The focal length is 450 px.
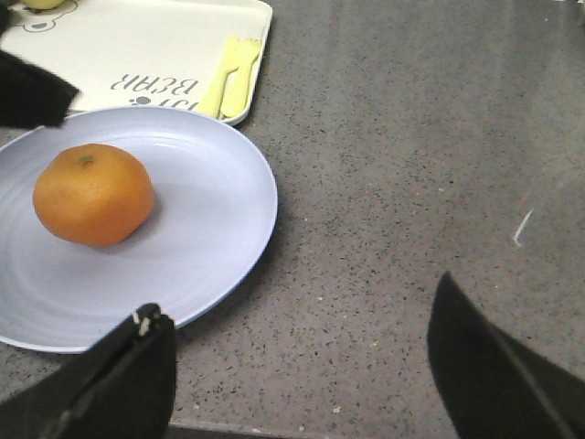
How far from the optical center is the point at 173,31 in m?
0.54

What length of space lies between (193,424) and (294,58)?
0.40 m

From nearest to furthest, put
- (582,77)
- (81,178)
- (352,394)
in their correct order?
1. (352,394)
2. (81,178)
3. (582,77)

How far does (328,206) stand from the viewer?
1.195ft

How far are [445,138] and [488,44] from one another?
0.21 metres

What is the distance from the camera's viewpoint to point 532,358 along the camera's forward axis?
82 millimetres

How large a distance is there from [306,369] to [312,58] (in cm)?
36.6

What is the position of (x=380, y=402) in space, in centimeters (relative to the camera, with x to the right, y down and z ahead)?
(5.3, 11.2, 26.2)

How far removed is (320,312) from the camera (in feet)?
0.98

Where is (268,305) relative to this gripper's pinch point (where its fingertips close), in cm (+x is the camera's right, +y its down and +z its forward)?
(-1.7, 3.2, 18.5)

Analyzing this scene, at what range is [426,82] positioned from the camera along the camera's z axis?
19.46 inches

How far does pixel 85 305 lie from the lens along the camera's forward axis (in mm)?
296

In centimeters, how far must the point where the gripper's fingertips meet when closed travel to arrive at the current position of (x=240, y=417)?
16.4

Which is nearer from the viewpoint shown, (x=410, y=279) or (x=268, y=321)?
(x=268, y=321)

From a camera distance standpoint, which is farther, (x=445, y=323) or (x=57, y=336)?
(x=57, y=336)

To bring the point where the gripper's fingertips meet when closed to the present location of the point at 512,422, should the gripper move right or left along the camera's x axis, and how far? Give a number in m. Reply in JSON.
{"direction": "right", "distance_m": 0.034}

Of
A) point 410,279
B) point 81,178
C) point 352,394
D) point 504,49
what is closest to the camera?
point 352,394

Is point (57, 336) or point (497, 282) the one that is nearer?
point (57, 336)

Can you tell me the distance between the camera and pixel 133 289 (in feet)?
1.00

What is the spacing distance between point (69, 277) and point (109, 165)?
8.3 centimetres

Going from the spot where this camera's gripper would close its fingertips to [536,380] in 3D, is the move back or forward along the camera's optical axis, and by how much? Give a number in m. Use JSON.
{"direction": "back", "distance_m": 0.042}

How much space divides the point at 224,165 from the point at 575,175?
30.7cm

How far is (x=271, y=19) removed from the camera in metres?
0.58

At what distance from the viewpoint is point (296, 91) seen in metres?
0.47

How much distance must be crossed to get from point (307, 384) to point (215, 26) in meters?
0.45

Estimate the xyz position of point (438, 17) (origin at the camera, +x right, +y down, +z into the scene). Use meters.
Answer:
(0.197, -0.253, 0.601)

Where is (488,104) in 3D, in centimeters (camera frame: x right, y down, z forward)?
(20.6, -10.8, 46.9)
